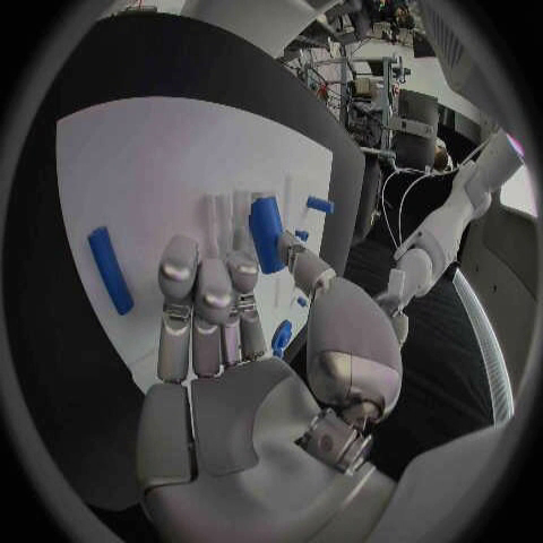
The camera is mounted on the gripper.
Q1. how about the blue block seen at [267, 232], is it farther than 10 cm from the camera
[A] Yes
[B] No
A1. A

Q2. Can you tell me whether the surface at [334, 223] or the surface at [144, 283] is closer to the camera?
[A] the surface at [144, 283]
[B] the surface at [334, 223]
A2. A

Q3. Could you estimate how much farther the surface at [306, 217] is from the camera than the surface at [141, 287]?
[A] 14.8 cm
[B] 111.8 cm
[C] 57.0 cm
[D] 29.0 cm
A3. A

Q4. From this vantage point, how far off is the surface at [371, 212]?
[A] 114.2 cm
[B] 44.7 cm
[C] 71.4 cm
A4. A

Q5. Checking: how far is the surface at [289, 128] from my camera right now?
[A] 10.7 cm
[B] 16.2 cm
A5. B

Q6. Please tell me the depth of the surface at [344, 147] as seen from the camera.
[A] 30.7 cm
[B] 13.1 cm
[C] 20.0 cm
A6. A

